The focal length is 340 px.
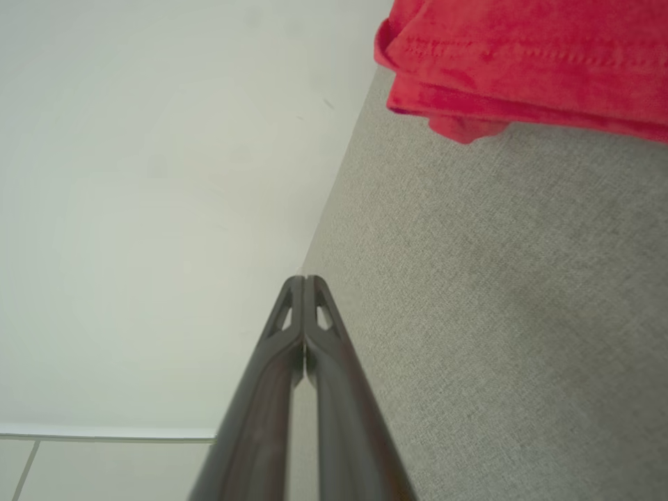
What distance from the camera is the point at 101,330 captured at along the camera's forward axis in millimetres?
713

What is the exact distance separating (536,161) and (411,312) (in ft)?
0.34

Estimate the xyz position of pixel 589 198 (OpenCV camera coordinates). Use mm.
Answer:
(91, -19, 126)

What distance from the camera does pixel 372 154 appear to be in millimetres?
305

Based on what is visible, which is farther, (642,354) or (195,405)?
(195,405)

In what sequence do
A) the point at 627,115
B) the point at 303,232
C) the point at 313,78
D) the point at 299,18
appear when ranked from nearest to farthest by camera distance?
the point at 627,115, the point at 299,18, the point at 313,78, the point at 303,232

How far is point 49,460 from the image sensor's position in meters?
0.77

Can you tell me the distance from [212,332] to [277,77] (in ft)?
1.84

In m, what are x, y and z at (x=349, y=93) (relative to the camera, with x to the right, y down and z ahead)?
(0.023, -0.235, 0.513)

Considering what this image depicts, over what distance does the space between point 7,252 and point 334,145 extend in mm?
607

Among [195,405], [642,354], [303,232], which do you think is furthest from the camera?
[195,405]

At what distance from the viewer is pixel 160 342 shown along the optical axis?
76.0cm

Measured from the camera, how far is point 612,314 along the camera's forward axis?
0.12m

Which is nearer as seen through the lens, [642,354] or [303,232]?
[642,354]

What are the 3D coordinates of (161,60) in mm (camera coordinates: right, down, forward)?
(-234, -257, 444)

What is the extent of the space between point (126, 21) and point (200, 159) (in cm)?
19.9

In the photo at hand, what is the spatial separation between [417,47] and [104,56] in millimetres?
483

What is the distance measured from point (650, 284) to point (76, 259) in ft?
2.47

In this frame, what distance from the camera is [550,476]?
0.13m

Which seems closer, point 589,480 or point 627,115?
point 627,115

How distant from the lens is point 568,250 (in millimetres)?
130

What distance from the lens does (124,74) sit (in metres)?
0.45

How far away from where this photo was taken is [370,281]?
0.855 feet
